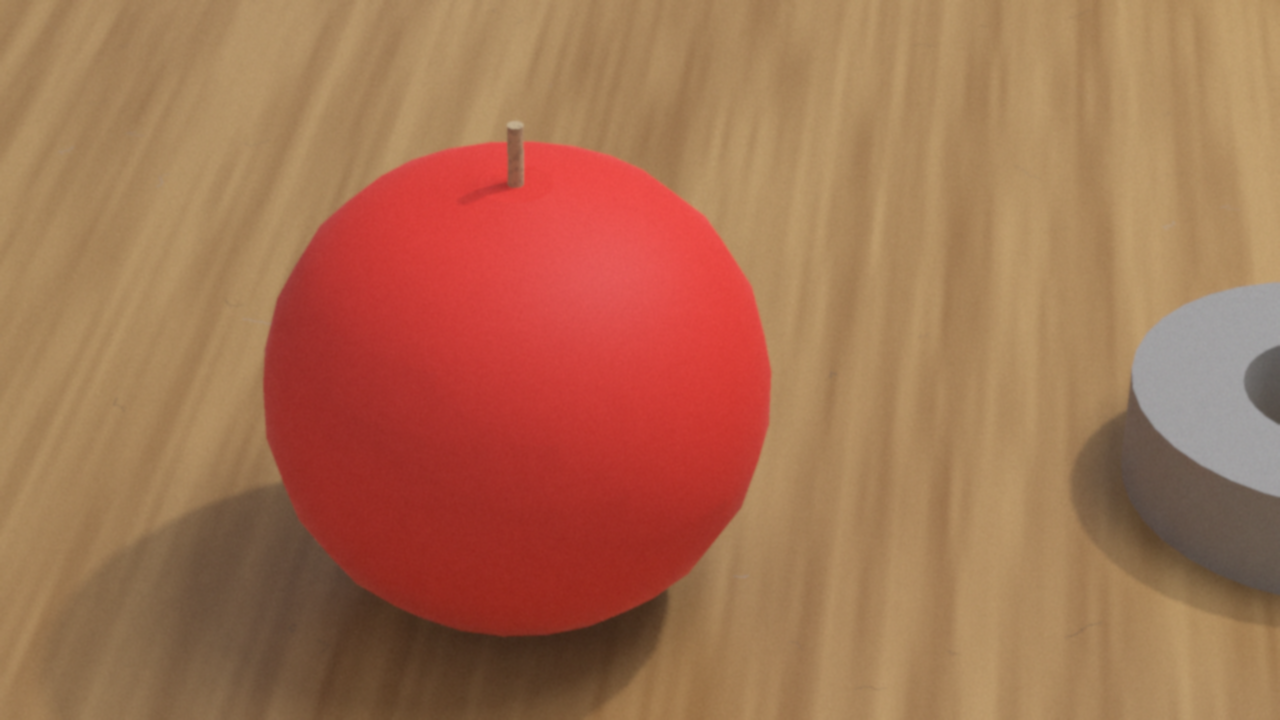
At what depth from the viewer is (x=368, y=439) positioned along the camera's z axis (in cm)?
48.2

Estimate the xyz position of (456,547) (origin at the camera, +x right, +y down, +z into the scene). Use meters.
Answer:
(-0.027, 0.028, 0.485)

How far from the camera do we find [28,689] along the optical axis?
1.670ft

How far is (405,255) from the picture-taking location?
486 mm

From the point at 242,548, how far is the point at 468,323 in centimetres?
8.3

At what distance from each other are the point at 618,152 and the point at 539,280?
6.92 inches

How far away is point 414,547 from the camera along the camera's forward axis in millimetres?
487

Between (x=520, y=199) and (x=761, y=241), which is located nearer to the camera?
(x=520, y=199)

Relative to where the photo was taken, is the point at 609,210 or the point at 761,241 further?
the point at 761,241

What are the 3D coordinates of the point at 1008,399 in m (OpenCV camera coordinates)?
(0.066, 0.007, 0.581)

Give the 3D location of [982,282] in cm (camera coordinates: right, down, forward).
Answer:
(6.4, -1.5, 61.4)

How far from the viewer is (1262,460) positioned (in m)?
0.533

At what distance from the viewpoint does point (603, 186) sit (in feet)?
1.635

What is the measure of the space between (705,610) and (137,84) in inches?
8.26

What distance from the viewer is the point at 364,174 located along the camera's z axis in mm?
645

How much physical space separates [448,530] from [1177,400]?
13.6cm

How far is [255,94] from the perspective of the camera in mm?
672

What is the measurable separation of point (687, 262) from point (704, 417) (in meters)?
0.024

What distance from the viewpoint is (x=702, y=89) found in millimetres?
676

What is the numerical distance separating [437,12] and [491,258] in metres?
0.230
